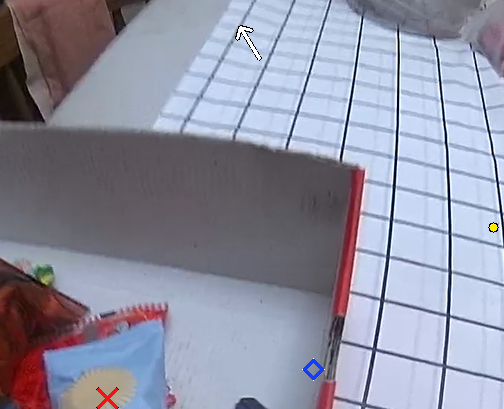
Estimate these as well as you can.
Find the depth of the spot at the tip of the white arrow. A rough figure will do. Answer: 620 mm
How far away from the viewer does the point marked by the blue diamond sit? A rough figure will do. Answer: 302 mm
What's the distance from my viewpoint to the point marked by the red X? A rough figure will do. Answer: 199 mm
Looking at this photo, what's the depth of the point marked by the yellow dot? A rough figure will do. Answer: 393 mm
